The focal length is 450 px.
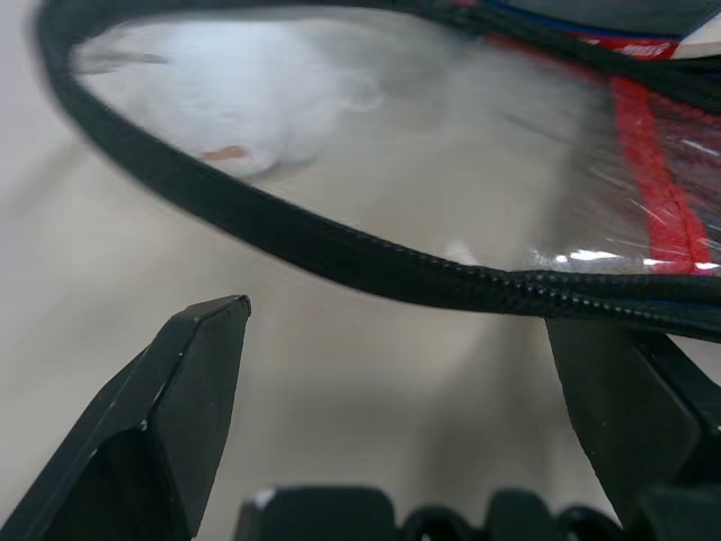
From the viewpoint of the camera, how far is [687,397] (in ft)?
0.20

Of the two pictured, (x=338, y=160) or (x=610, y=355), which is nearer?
(x=610, y=355)

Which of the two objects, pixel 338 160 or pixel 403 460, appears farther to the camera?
pixel 338 160

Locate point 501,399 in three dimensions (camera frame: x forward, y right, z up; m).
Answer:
(0.106, 0.033, -0.031)

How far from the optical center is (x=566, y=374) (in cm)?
8.3

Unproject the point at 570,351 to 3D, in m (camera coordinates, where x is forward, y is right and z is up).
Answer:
(0.081, 0.038, -0.015)

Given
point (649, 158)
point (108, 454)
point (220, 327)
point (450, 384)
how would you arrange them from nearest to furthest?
point (108, 454) → point (220, 327) → point (450, 384) → point (649, 158)

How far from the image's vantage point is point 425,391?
0.360ft

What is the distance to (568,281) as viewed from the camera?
79 mm

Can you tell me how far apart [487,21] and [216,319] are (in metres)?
0.17

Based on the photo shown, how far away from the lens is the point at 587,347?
0.252ft

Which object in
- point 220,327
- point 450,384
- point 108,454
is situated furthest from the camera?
point 450,384

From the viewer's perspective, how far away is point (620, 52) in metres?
0.17

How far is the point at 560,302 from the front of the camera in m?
0.07

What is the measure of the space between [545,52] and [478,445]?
164 millimetres

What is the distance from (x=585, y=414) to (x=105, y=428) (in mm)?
76

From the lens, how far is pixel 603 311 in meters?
0.07

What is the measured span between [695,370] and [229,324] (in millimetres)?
78

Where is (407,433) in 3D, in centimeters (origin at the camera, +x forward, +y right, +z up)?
(10.3, 1.0, -3.8)

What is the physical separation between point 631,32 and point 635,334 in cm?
15.5

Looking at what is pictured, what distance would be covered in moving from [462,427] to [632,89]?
14.3cm

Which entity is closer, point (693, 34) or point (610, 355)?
point (610, 355)

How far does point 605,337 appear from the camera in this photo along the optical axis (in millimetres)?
73
